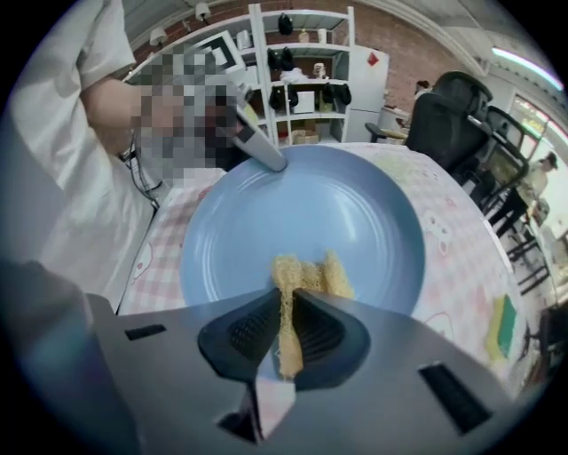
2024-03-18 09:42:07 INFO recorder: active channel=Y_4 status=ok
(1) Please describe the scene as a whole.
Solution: A blue plate rests on a table covered with a pink and white checked cloth, and a gripper with dark fingertips reaches over it towards some tan, rough-textured pieces. A person in a white top stands at the left, and a green and yellow sponge lies at the right of the table. Behind the table are white shelves, a brick wall, black office chairs and another person in the background.
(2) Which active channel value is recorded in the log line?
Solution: The recorded active channel is Y_4.
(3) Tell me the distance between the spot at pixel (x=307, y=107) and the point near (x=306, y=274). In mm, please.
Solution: approximately 1844 mm
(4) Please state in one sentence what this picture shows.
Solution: The picture shows a gripper's view of a blue plate on a checked tablecloth, with tan, rough-textured pieces at the gripper's jaws and a person in white standing to the left.
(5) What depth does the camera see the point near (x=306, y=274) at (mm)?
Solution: approximately 119 mm
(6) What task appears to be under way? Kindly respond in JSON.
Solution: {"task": "handling tan, rough-textured pieces at a blue plate with a gripper"}
